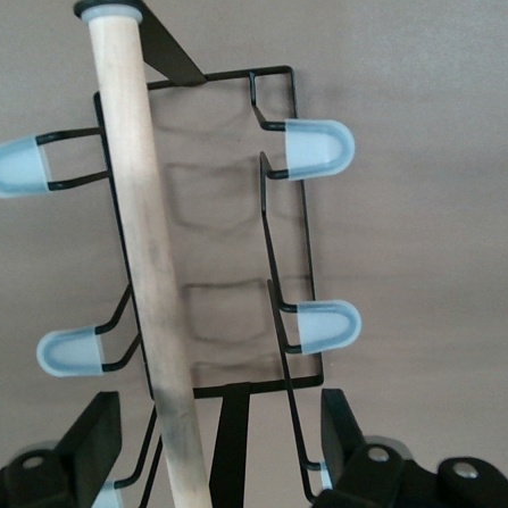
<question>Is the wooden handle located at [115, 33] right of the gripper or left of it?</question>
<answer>left</answer>
